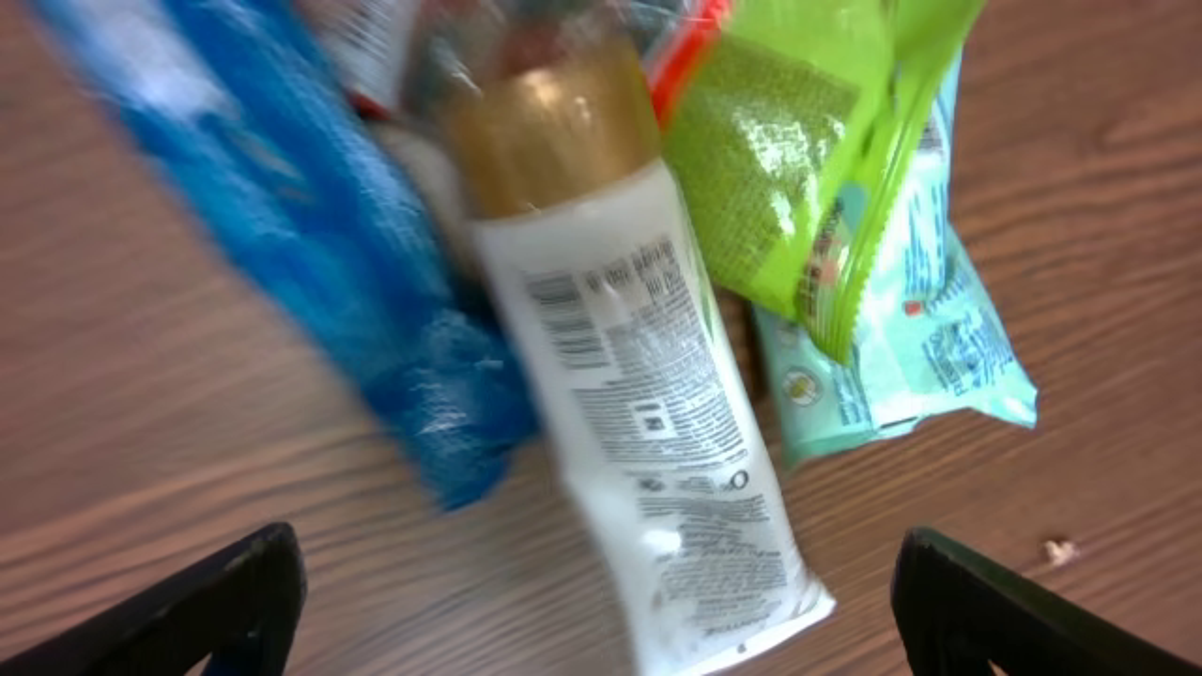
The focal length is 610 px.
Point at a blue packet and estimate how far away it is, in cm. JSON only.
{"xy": [211, 74], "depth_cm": 14.1}
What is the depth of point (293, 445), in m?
0.19
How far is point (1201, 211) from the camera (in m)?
0.24
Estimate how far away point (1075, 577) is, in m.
0.26
